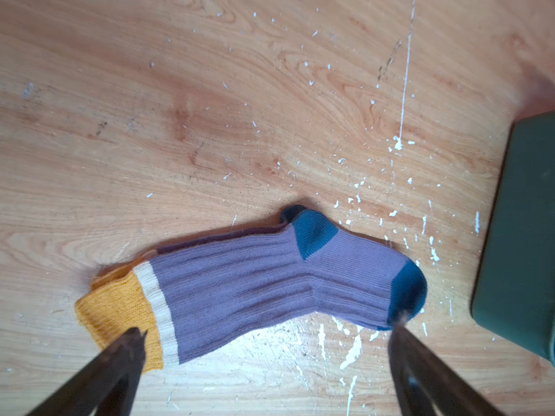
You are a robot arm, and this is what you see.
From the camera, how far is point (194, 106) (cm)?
20.6
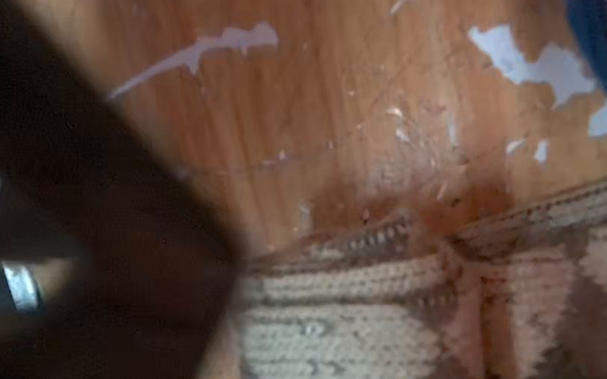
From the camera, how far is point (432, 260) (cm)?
6.9
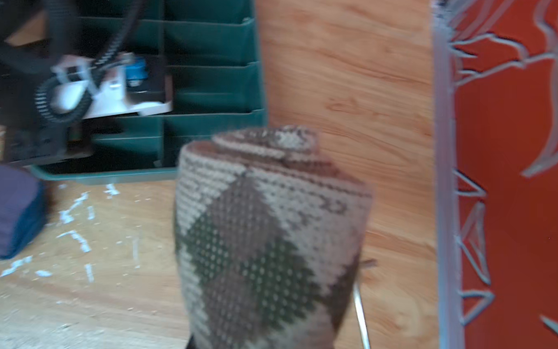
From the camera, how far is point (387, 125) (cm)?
44.3
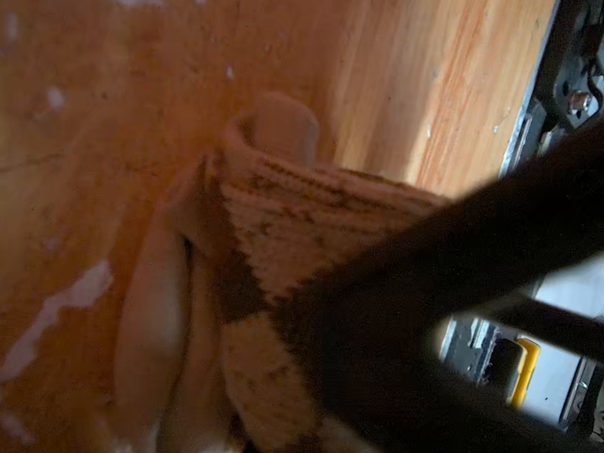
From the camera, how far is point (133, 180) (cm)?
7.3
